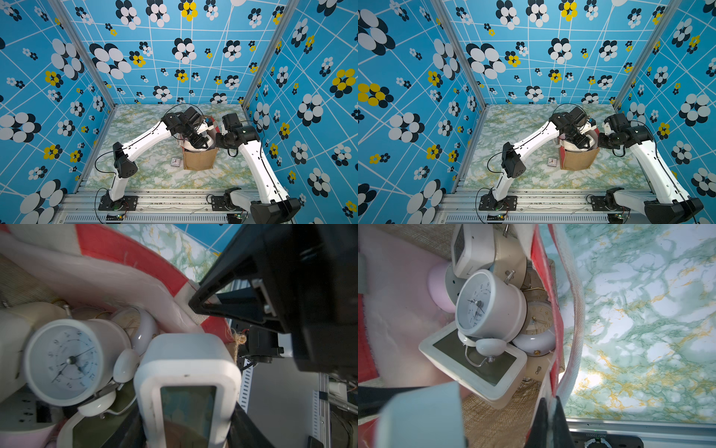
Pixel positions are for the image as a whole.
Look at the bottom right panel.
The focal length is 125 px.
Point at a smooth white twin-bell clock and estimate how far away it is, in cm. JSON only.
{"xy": [489, 305], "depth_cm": 13.7}
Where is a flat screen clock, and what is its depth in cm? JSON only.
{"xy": [474, 359], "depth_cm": 16.7}
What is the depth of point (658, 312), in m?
0.265
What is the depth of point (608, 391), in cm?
29.8
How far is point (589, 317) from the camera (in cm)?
29.4
